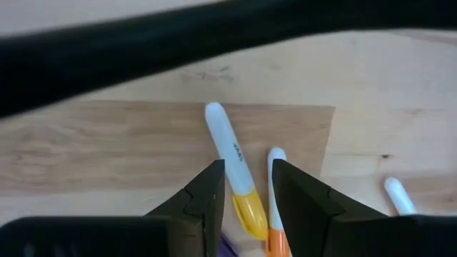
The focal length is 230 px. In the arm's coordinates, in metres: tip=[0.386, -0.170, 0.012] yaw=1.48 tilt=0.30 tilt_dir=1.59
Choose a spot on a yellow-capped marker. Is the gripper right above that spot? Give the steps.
Yellow-capped marker: pixel (235, 168)
Going straight down, the gripper lands at: (243, 160)
Error right in the image ≈ -0.005 m
Error up in the image ≈ -0.003 m
Image right, in the arm's axes = (cos(yaw), sin(yaw)) = (cos(1.48), sin(1.48)) = (0.091, 0.996)
Image up, in the arm's axes = (-sin(yaw), cos(yaw)) = (-0.996, 0.091)
Move = error right · image right + error up · image up = -0.005 · (0.091, 0.996) + (-0.003) · (-0.996, 0.091) = (0.003, -0.005) m
New position = tip + move = (0.386, -0.170) + (0.003, -0.005) = (0.389, -0.175) m
Distance to move = √(0.003² + (-0.005)²) = 0.006 m
Lined up (within 0.02 m)? 0.006 < 0.02, so yes
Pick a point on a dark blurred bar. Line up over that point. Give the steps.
Dark blurred bar: pixel (178, 43)
Going straight down, the gripper lands at: (243, 160)
Error right in the image ≈ -0.028 m
Error up in the image ≈ 0.058 m
Image right, in the arm's axes = (cos(yaw), sin(yaw)) = (cos(1.48), sin(1.48)) = (0.091, 0.996)
Image up, in the arm's axes = (-sin(yaw), cos(yaw)) = (-0.996, 0.091)
Move = error right · image right + error up · image up = -0.028 · (0.091, 0.996) + 0.058 · (-0.996, 0.091) = (-0.060, -0.023) m
New position = tip + move = (0.386, -0.170) + (-0.060, -0.023) = (0.326, -0.193) m
Distance to move = √((-0.060)² + (-0.023)²) = 0.064 m
Lined up to begin with (within 0.02 m)? 0.064 ≥ 0.02, so no
